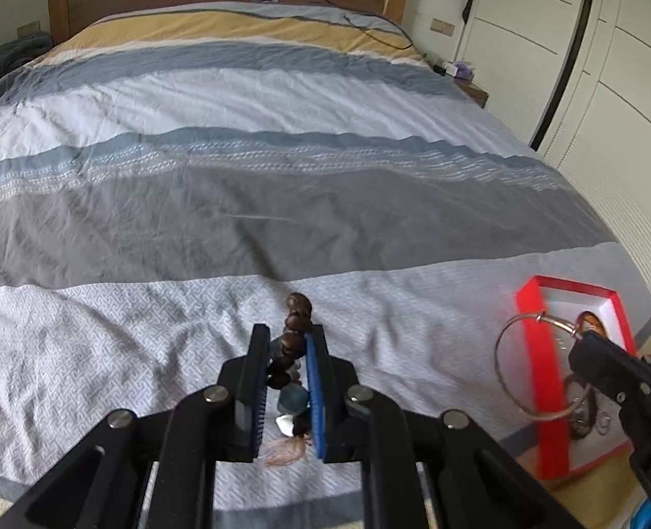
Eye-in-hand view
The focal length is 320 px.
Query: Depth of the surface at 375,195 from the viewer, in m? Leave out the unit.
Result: 0.358
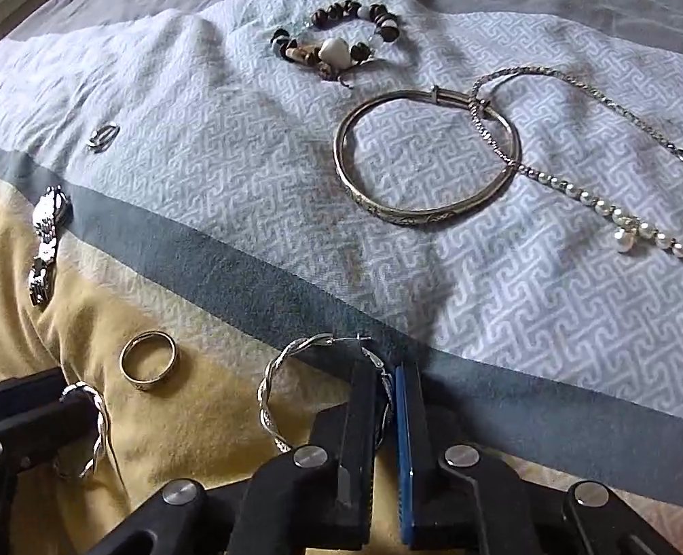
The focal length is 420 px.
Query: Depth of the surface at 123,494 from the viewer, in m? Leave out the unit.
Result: 0.102
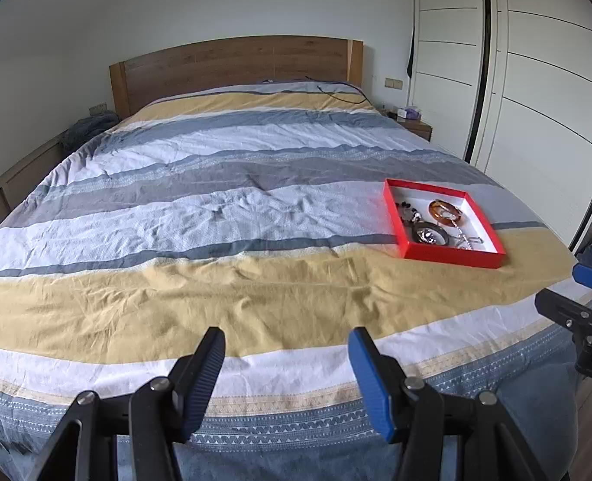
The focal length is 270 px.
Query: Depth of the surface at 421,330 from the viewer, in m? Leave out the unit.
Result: 0.283
